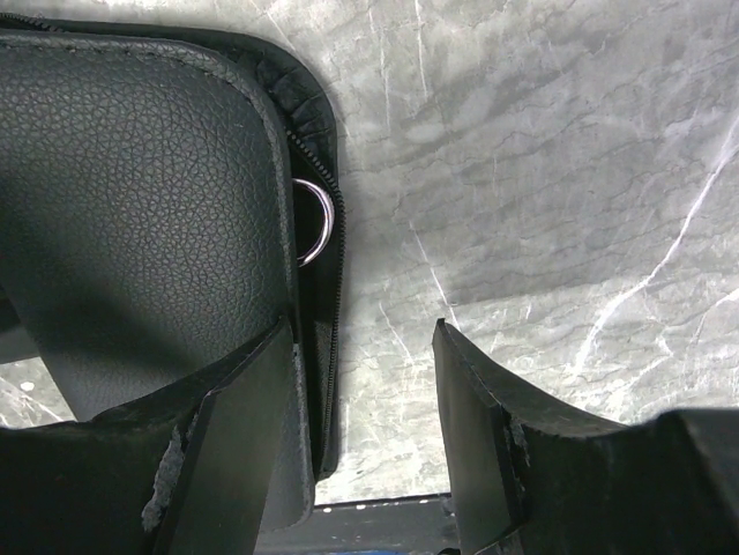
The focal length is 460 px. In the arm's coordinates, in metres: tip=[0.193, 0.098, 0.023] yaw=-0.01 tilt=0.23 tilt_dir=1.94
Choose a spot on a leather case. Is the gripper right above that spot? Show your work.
Leather case: at (155, 143)
Where the gripper would land: (367, 299)
Error right in the picture ≈ -0.054 m
Error up in the picture ≈ 0.060 m
Picture right, in the arm's axes = (cos(yaw), sin(yaw)) = (cos(-0.01), sin(-0.01)) = (1.000, -0.010)
Picture up, in the arm's axes = (-sin(yaw), cos(yaw)) = (0.010, 1.000)
Move = error right × picture right + error up × picture up = -0.054 × (1.000, -0.010) + 0.060 × (0.010, 1.000) = (-0.053, 0.061) m
New position = tip + move = (0.193, 0.098) + (-0.053, 0.061) = (0.140, 0.159) m
Length of the move = √((-0.053)² + 0.061²) = 0.081 m
Lined up (within 0.02 m)? 0.081 ≥ 0.02, so no
